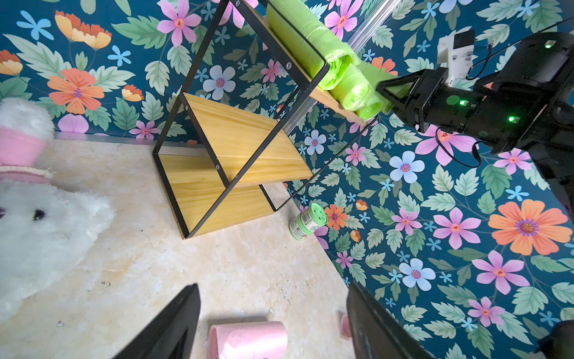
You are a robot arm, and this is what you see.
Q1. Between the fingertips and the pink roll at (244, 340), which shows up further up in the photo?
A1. The fingertips

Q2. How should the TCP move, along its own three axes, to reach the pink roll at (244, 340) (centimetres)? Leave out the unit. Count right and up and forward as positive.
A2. -5.2, -26.5, 11.3

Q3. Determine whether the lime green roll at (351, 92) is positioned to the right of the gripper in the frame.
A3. Yes

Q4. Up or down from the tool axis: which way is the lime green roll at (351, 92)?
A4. up

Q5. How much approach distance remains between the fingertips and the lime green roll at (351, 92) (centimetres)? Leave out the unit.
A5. 24.2

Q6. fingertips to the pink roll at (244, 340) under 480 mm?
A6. Yes

